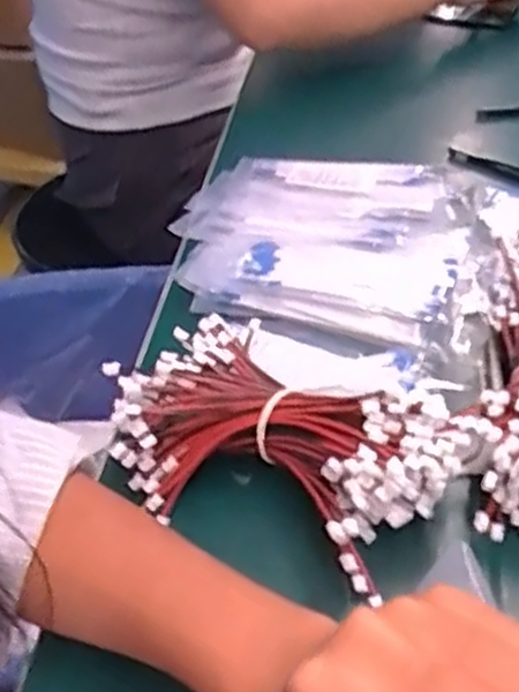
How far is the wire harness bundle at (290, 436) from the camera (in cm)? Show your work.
Endpoints: (104, 365), (381, 601)
True span ≈ 17.7 cm
Span in the image = √((381 − 104)² + (601 − 365)²) = 364 px
Focal length ≈ 830 px
Distance = focal length × true span / span in the image = 830 × 17.7 / 364 = 40.4 cm
